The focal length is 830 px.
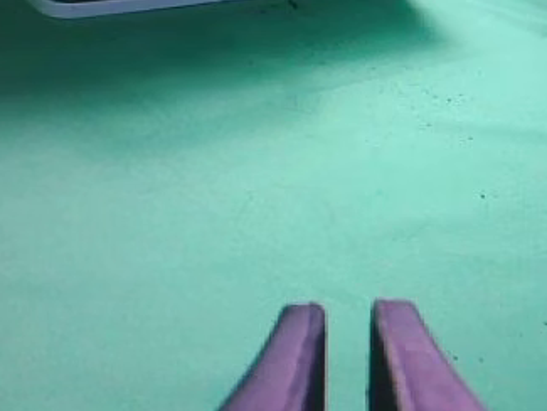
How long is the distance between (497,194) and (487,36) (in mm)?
246

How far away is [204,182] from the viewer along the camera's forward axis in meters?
0.450

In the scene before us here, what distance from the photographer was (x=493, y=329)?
0.389m

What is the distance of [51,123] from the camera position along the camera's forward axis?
1.554 ft

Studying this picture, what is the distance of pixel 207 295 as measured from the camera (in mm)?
380

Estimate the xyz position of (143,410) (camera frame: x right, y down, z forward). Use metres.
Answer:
(-0.048, 0.077, 0.325)

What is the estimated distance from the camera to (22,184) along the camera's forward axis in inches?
16.72

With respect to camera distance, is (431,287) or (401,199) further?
(401,199)

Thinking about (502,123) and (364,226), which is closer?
(364,226)

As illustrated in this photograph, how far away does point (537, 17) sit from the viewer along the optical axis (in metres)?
0.740

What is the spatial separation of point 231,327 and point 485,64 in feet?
1.198

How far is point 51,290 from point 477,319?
0.636 feet

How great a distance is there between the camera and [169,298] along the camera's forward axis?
0.375m

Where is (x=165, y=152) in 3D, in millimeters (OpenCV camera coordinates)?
(-60, -30, 469)

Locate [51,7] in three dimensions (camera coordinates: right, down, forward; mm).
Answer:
(-153, -137, 581)

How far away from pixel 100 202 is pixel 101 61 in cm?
15.3

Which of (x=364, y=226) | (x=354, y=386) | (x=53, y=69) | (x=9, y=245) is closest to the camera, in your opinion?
(x=354, y=386)

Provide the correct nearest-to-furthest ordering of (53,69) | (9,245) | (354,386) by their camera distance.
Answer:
(354,386)
(9,245)
(53,69)

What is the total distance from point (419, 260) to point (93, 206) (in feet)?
0.546

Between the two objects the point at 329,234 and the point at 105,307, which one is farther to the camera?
the point at 329,234

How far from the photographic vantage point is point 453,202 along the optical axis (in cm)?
47.0

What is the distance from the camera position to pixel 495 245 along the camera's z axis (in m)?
0.443

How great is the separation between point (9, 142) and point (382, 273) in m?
0.209
